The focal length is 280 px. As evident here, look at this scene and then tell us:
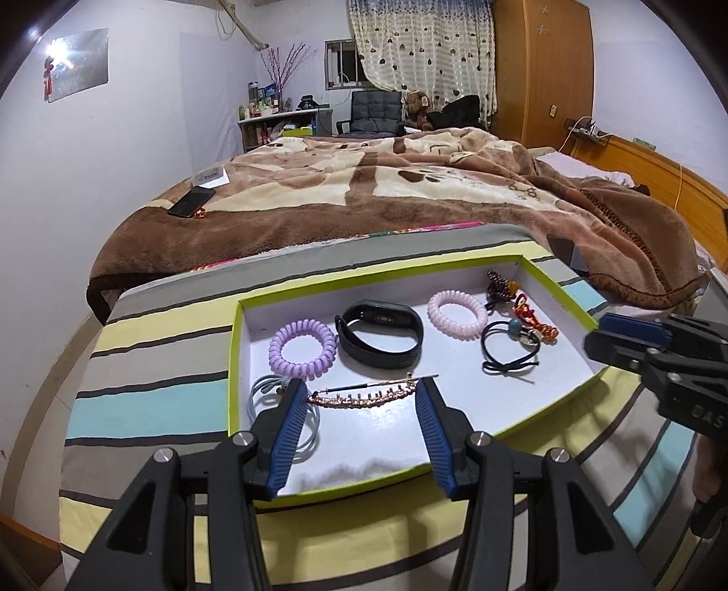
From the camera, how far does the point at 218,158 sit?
5.694ft

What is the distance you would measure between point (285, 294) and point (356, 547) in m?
0.18

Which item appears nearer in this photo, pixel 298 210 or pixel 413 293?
pixel 413 293

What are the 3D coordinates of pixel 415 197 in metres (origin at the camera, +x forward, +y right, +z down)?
(0.633, 0.135, -0.279)

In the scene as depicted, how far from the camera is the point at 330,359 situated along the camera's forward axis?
195 millimetres

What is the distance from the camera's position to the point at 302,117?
1.94 m

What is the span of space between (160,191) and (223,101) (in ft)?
3.30

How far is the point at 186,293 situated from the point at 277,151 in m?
1.10

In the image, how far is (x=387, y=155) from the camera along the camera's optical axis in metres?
0.92

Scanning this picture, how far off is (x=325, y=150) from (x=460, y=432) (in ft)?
4.30

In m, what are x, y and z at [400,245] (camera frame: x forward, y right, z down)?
(0.318, 0.047, -0.078)

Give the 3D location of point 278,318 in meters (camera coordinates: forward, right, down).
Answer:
(0.218, -0.065, 0.005)

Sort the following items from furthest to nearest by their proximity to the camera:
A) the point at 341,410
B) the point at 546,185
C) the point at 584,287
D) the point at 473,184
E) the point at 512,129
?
the point at 512,129, the point at 546,185, the point at 473,184, the point at 584,287, the point at 341,410

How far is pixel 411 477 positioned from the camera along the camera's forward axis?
0.413 ft

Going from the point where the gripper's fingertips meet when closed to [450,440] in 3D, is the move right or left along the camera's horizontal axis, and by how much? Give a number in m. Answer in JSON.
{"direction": "right", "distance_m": 0.028}

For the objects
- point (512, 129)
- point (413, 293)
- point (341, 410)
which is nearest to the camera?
point (341, 410)

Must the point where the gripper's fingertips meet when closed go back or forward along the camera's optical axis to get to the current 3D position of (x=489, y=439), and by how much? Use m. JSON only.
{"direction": "back", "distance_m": 0.057}

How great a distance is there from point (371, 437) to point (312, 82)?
9.324ft

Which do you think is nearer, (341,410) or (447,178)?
(341,410)

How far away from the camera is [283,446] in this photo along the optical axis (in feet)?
0.26

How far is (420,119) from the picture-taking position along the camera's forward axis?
6.185 feet

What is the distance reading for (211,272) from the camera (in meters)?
0.29

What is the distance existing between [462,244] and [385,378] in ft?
0.72

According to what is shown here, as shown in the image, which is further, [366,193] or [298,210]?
[366,193]

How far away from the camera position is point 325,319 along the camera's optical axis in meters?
0.23

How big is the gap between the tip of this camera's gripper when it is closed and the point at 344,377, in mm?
60

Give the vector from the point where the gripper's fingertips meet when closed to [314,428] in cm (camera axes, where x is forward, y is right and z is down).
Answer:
(2.8, -2.7, 3.6)
